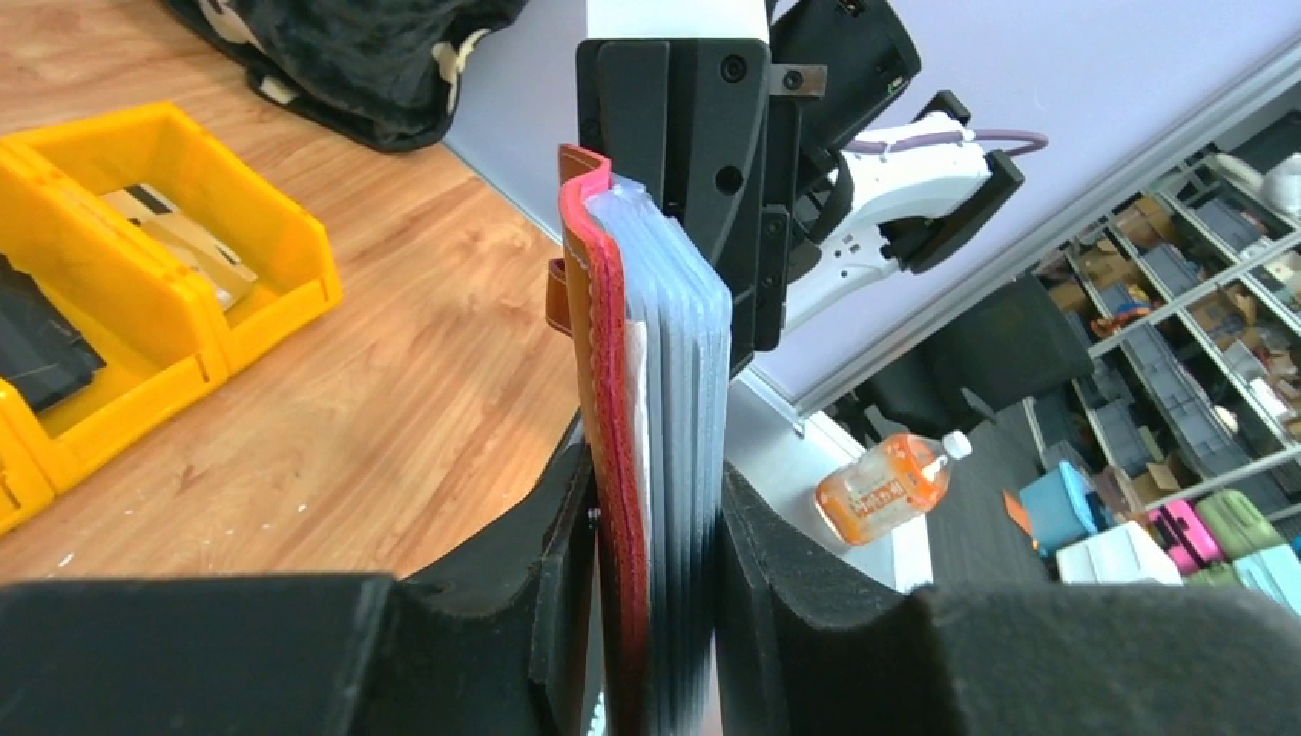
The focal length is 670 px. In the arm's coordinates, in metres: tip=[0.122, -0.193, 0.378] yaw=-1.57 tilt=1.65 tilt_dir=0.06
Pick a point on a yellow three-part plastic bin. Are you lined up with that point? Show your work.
Yellow three-part plastic bin: at (174, 345)
Spot straight below the gripper: below the image
Gap right in the image ≈ -0.162 m
Gap up in the image ≈ 0.220 m
Image right, in the arm's axes = (cos(yaw), sin(yaw)) = (cos(-1.57), sin(-1.57)) = (0.001, -1.000)
Image up, in the arm's axes = (-sin(yaw), cos(yaw)) = (1.000, 0.001)
Move = gap right × image right + gap up × image up = -0.162 × (0.001, -1.000) + 0.220 × (1.000, 0.001) = (0.220, 0.162) m
New position = tip + move = (0.122, -0.193) + (0.220, 0.162) = (0.342, -0.031) m
Length of the move = √(0.220² + 0.162²) = 0.273 m
Lined up (within 0.02 m)? 0.273 ≥ 0.02, so no
